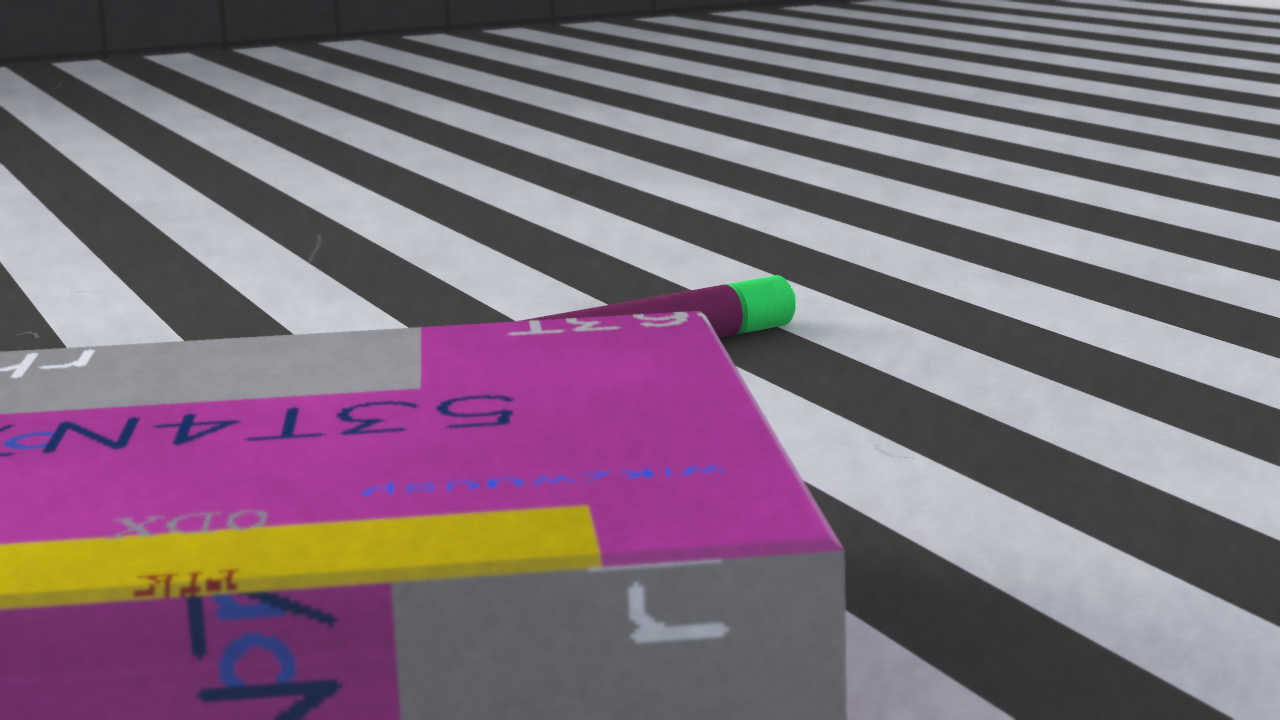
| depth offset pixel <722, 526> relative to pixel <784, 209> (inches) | -10.9 |
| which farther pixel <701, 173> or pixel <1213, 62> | pixel <1213, 62> |
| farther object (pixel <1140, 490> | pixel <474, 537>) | pixel <1140, 490> |
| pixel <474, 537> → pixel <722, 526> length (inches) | 0.7 |
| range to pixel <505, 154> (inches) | 20.5 |
